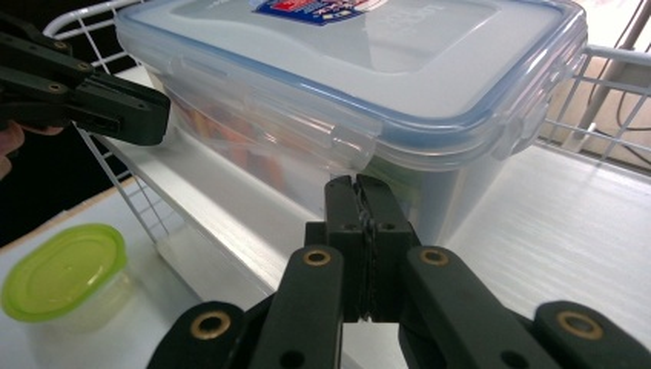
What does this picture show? A black robotic gripper is in front of a clear plastic container with a blue-edged lid on a white shelf, with a smaller green-lidded container at the lower left and another black gripper at the upper left.
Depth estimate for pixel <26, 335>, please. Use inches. 13.0 inches.
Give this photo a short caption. Gripper at a clear storage container
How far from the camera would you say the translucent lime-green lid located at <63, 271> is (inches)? 12.4 inches.
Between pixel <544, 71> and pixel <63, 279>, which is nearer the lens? Pixel <544, 71>.
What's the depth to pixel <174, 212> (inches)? 17.4 inches.
